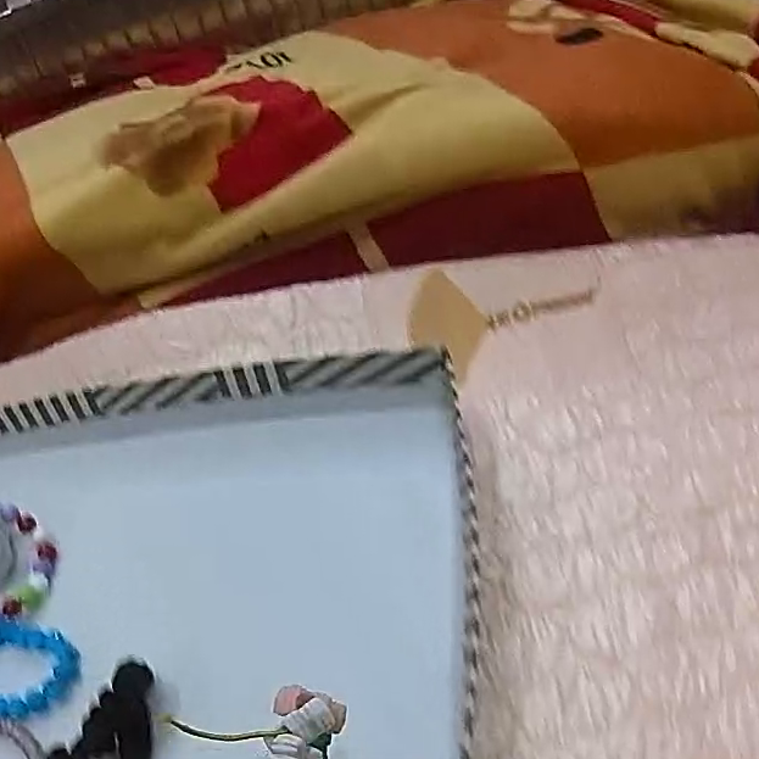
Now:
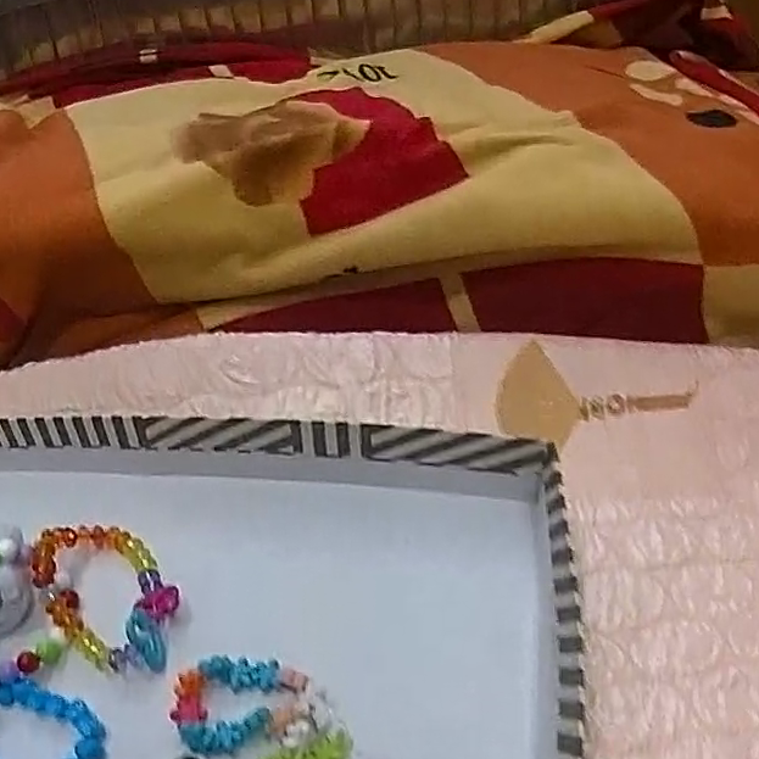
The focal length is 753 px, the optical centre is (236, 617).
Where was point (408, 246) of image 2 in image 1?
[309, 206]
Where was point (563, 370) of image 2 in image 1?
[467, 290]
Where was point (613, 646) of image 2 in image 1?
[527, 519]
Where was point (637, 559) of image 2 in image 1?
[549, 442]
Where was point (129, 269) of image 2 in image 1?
[71, 269]
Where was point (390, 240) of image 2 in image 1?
[292, 203]
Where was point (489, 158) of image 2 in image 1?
[370, 114]
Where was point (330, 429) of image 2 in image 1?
[249, 372]
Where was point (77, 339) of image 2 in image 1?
[39, 338]
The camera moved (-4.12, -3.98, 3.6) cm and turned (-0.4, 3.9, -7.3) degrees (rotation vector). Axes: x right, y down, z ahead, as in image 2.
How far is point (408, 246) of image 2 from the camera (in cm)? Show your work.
In image 1: (309, 206)
Lens distortion: too large to triangulate
Estimated depth: about 32.9 cm
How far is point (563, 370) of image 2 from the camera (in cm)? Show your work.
In image 1: (467, 290)
Lens distortion: too large to triangulate
Estimated depth: about 33.2 cm
